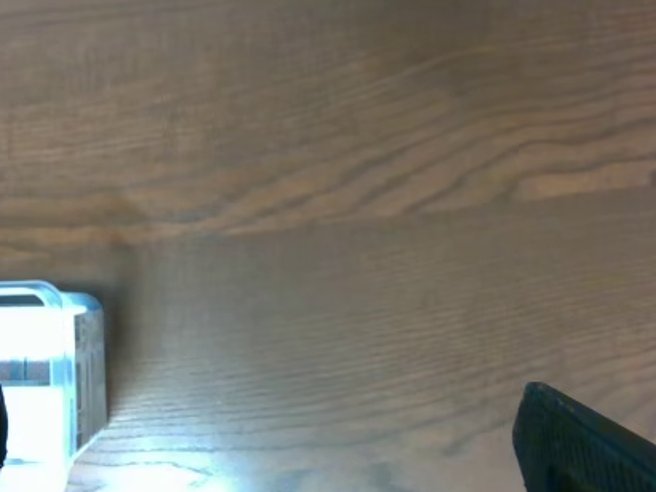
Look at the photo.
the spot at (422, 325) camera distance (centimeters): 39.6
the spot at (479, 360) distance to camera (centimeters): 39.6
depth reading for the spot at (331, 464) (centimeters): 38.7
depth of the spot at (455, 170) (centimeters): 40.4
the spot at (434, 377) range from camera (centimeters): 39.4
